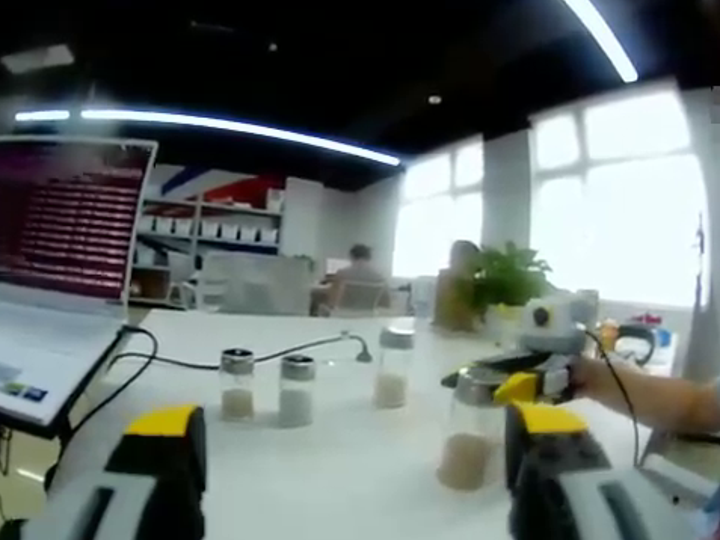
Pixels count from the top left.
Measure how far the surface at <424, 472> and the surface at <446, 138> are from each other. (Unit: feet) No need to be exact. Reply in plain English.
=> roughly 14 ft
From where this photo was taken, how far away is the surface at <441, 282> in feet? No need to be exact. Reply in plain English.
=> Maybe 4 ft.
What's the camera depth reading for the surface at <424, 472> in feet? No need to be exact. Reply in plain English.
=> Approximately 1 ft.
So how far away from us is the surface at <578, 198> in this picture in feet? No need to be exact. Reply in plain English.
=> Close to 7 ft.
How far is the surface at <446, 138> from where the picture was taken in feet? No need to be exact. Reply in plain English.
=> It's roughly 12 ft from the lens.
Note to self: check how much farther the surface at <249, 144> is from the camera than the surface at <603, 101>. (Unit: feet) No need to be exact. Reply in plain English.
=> Around 9 ft, I think.
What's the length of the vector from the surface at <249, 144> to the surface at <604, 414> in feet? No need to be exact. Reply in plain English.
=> Roughly 18 ft.
